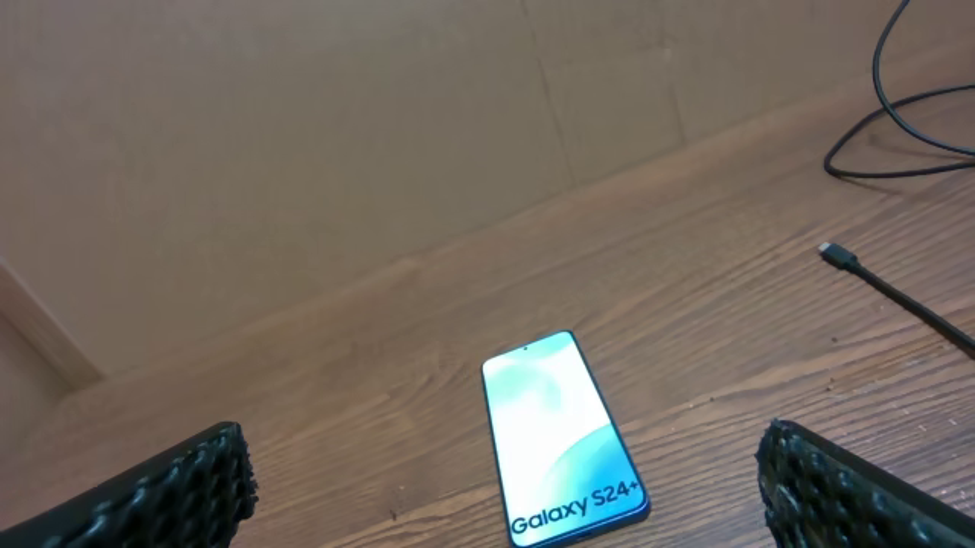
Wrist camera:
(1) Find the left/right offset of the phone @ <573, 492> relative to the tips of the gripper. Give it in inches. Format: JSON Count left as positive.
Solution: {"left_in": -1.8}
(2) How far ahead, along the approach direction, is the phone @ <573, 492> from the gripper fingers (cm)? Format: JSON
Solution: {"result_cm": 11.4}
